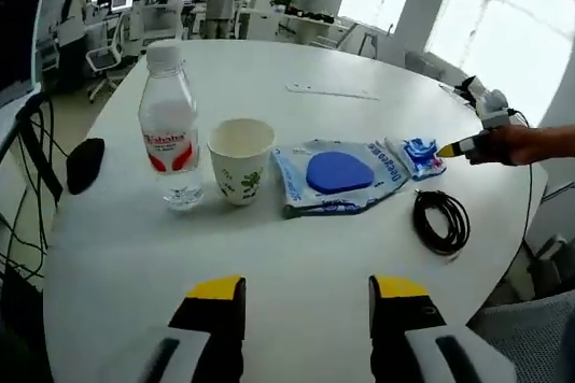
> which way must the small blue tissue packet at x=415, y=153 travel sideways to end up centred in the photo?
left
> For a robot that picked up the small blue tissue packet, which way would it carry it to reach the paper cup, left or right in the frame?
left
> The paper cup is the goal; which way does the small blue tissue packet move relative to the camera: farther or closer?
closer
